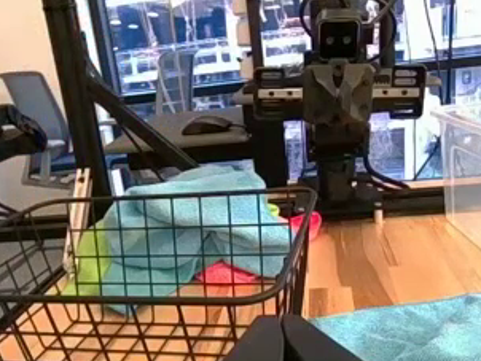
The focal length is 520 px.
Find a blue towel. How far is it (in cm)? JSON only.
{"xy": [171, 234], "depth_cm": 58.9}
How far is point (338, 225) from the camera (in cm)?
73.0
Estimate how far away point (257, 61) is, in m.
2.343
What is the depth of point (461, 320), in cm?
38.7
